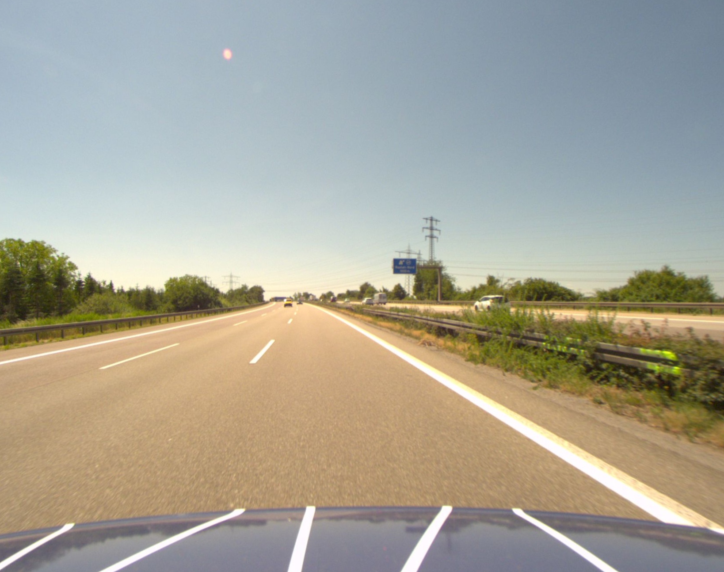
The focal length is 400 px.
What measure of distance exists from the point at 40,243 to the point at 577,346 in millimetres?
63335

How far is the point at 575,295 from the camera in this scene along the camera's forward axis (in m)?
50.5

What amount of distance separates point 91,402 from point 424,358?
306 inches

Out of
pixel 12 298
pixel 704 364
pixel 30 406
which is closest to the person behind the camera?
pixel 704 364

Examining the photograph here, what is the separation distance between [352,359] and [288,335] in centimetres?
792

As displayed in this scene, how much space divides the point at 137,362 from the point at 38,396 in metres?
4.20

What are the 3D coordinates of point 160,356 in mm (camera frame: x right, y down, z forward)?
(-6613, 2272, 12211)

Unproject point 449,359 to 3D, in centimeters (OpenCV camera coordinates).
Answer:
(219, 196, 1092)

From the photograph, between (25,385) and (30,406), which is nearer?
(30,406)

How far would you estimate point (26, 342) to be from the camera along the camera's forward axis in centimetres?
1819

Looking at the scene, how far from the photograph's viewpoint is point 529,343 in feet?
31.0

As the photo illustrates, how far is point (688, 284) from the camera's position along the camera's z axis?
34693mm

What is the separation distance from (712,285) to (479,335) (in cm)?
3257

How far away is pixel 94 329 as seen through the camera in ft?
80.4

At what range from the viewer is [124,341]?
17679 mm

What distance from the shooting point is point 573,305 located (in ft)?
140

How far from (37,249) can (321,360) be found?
2245 inches

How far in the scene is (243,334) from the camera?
1952 centimetres

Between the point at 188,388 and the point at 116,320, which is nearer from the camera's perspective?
the point at 188,388

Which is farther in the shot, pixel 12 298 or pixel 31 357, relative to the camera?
pixel 12 298

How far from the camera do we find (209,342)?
634 inches

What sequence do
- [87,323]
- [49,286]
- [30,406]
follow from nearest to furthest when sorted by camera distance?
1. [30,406]
2. [87,323]
3. [49,286]

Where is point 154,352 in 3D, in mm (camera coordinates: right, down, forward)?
(-7418, 2343, 13286)
